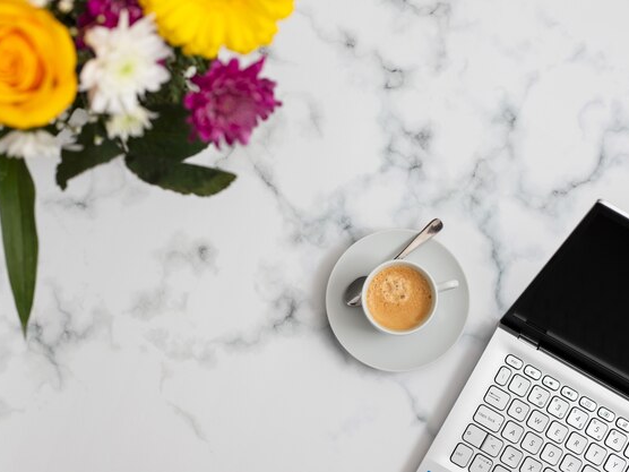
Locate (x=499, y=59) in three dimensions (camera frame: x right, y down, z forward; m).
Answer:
(0.23, -0.22, 0.96)

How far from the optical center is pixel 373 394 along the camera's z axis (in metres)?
0.89

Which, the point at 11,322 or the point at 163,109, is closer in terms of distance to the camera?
the point at 163,109

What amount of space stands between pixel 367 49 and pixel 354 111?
8 centimetres

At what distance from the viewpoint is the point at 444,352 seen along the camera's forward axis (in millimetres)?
881

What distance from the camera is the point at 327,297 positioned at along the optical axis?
894 mm

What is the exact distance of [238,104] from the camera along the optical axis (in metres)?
0.59

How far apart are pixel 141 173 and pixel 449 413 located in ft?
1.45

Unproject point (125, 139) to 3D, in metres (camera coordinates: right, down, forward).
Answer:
(-0.15, -0.08, 0.63)

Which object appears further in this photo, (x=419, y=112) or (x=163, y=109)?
(x=419, y=112)

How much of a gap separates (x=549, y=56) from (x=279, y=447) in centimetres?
58

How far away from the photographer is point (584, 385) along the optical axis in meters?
0.88

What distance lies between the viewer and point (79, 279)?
91cm

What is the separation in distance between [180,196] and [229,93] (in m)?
0.35

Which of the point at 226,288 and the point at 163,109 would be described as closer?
the point at 163,109

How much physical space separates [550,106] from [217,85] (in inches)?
20.4

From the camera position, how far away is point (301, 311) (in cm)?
91

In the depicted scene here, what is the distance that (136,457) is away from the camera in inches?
34.6

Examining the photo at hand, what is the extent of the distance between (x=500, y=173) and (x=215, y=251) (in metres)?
0.36

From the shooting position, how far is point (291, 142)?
0.94 metres

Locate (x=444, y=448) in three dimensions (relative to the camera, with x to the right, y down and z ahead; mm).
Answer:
(144, 237, 867)
